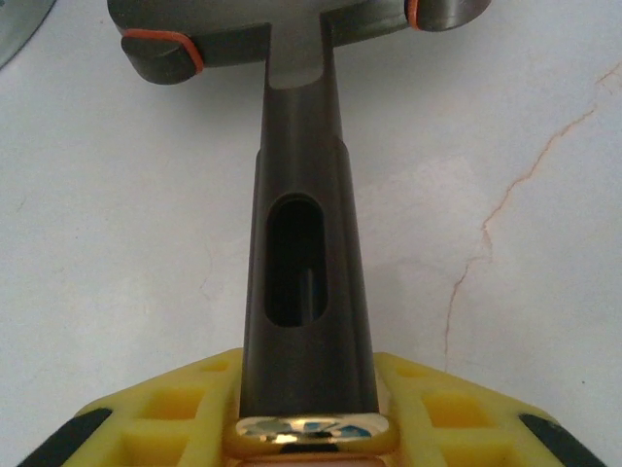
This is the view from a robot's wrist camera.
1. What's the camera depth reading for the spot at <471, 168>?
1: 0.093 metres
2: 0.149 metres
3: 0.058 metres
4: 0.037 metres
2
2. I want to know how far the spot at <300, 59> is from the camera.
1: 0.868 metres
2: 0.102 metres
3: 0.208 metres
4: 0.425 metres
2
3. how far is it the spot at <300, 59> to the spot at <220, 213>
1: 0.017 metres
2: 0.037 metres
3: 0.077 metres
3
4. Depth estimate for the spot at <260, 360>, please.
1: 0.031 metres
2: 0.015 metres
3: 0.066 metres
3
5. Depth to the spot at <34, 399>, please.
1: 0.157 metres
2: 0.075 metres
1
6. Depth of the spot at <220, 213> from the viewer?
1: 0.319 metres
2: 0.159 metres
2
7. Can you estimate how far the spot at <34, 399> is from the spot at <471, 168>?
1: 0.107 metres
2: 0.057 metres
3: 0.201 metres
3
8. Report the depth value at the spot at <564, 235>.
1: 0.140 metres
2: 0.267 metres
1
